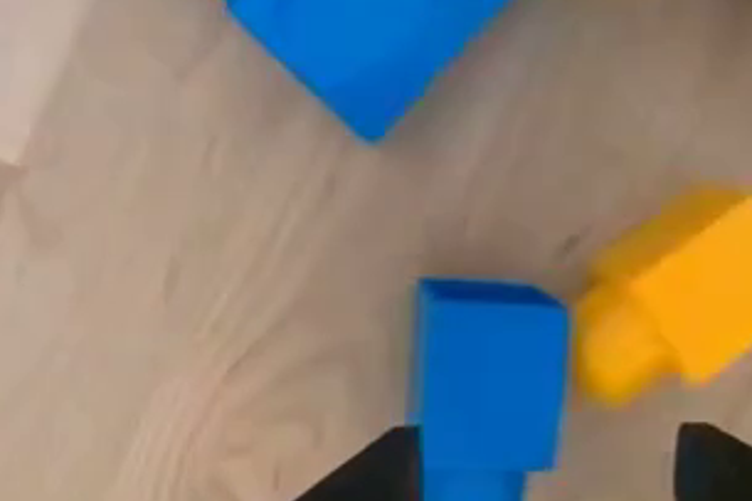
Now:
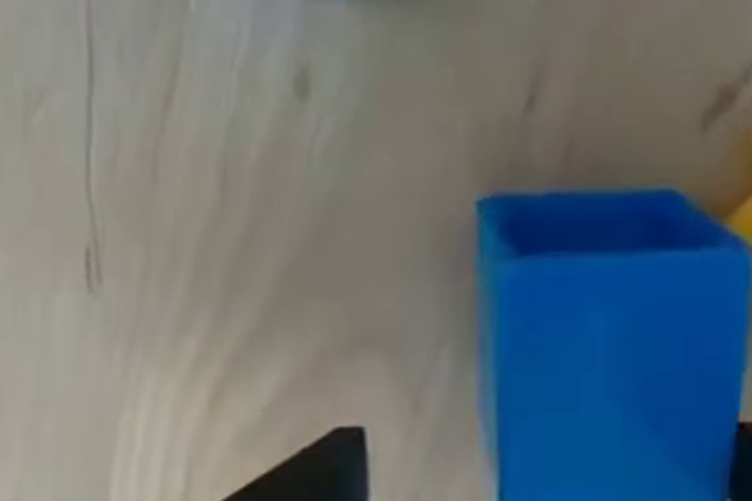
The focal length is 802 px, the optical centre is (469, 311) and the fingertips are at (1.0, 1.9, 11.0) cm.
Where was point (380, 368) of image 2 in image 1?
[339, 374]
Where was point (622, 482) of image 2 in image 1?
[496, 443]
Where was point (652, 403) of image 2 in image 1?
[510, 390]
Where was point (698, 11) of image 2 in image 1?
[562, 190]
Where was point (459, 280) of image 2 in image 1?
[400, 325]
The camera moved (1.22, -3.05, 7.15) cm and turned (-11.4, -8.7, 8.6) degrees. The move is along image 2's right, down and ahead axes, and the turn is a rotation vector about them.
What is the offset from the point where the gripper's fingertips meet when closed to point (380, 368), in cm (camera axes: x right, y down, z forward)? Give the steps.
Match in image 1: (339, 374)
Lens distortion: small
Corrected for the turn = (339, 374) rotated by (11.4, 8.7, -8.6) degrees = (460, 224)
Shift in y = 224 - 368 = -144 px
Pixels from centre = 224 - 311 = -87 px
Depth = (focal length × move down - pixels from centre × move ahead) / shift = (802 × (-3.05) - (-87) × 7.15) / (-144) = (-2446.1 - (-622.05)) / (-144) = -1824.05 / (-144) = 12.7 cm
Right of the camera = (x - centre x) × depth / focal length = (380 - 469) × 12.7 / 802 = -1.4 cm
Down from the camera = (y - centre y) × depth / focal length = (368 - 311) × 12.7 / 802 = 0.9 cm
From the fingertips = (right, down, depth) - fingertips = (-1.4, 0.9, 12.7) - (1.0, 1.9, 11.0) = (-2.4, -1.0, 1.7) cm
Is that point where the fingertips would close? no
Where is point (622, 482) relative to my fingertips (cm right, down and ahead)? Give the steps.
Match in image 1: (496, 443)
Lens distortion: small
Corrected for the turn = (496, 443) rotated by (11.4, 8.7, -8.6) degrees = (626, 269)
Shift in y = 269 - 482 = -213 px
Pixels from centre = 269 - 311 = -42 px
Depth = (focal length × move down - pixels from centre × move ahead) / shift = (802 × (-3.05) - (-42) × 7.15) / (-213) = (-2446.1 - (-300.3)) / (-213) = -2145.8 / (-213) = 10.1 cm
Right of the camera = (x - centre x) × depth / focal length = (622 - 469) × 10.1 / 802 = 1.9 cm
Down from the camera = (y - centre y) × depth / focal length = (482 - 311) × 10.1 / 802 = 2.2 cm
From the fingertips = (right, down, depth) - fingertips = (1.9, 2.2, 10.1) - (1.0, 1.9, 11.0) = (0.9, 0.3, -0.9) cm
Is that point where the fingertips would close? yes
